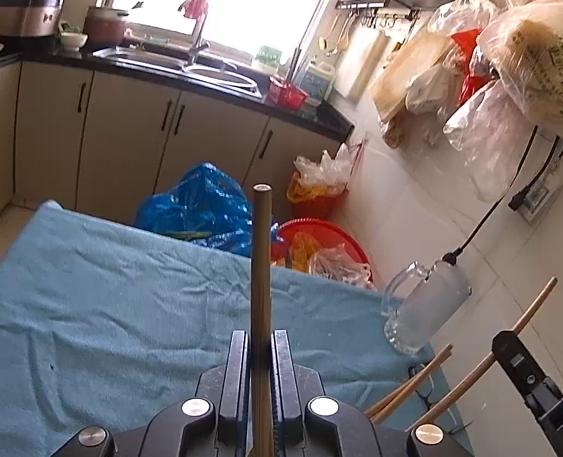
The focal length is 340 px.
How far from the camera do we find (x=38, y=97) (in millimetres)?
1054

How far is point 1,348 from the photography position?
0.240 meters

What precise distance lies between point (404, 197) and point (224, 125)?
752 mm

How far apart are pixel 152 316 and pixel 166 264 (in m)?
0.097

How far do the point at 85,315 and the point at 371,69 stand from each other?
139.8 centimetres

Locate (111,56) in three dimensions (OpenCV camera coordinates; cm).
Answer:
(-70.7, -75.3, 117.0)

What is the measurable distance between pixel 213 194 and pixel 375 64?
95.4 centimetres

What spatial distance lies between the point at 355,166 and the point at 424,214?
18.67 inches

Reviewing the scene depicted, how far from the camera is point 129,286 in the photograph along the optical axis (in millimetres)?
395

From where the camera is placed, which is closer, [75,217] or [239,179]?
[75,217]

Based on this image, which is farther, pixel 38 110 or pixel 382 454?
pixel 38 110

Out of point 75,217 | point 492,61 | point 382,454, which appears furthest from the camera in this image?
point 492,61

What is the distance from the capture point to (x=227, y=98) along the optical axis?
4.068ft

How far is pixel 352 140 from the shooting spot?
4.447 feet

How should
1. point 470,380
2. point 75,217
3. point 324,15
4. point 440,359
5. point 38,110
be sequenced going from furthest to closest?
point 324,15 → point 38,110 → point 75,217 → point 440,359 → point 470,380

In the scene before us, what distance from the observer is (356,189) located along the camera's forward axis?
1232mm

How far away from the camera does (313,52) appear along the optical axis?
1.582m

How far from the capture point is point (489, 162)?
24.04 inches

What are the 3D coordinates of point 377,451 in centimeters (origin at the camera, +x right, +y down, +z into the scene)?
(2.2, 4.8, 5.9)

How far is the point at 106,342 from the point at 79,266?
12.3 centimetres

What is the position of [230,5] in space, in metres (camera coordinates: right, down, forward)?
(-0.253, -1.223, 1.530)

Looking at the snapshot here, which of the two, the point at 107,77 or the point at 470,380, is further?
the point at 107,77

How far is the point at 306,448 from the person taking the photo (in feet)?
0.216
